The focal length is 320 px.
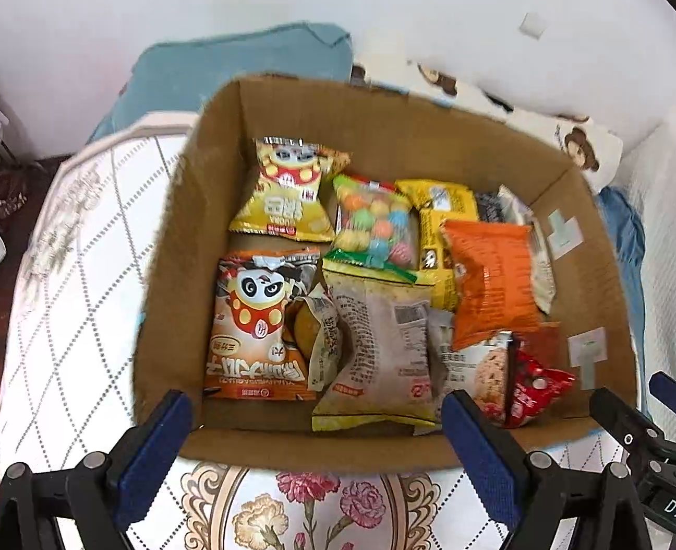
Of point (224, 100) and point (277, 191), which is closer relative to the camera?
point (224, 100)

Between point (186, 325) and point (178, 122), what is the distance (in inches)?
9.66

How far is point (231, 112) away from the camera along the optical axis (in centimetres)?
19.6

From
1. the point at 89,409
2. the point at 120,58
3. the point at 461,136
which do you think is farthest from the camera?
the point at 120,58

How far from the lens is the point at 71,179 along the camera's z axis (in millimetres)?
263

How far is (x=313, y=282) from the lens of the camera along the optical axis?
207mm

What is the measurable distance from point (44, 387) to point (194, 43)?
929 mm

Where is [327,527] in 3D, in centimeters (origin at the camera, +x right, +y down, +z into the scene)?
(-0.3, 18.3, 18.1)

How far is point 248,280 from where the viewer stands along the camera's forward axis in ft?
0.67

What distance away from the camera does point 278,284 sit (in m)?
0.20

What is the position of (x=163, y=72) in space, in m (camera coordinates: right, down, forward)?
(-0.466, -0.578, 0.666)

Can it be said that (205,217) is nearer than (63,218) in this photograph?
Yes

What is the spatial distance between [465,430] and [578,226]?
268mm

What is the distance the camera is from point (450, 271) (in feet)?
0.76

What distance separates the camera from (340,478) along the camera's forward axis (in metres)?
0.20

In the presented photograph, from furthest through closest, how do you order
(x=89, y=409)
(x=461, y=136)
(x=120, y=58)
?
1. (x=120, y=58)
2. (x=461, y=136)
3. (x=89, y=409)

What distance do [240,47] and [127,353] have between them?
0.85 m

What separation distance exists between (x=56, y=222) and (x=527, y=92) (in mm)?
1198

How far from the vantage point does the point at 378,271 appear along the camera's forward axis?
22.2 centimetres

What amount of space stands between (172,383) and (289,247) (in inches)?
5.22

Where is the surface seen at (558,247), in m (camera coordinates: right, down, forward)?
(0.222, -0.031, 0.267)

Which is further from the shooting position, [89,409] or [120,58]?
[120,58]

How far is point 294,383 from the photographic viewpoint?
0.592 feet
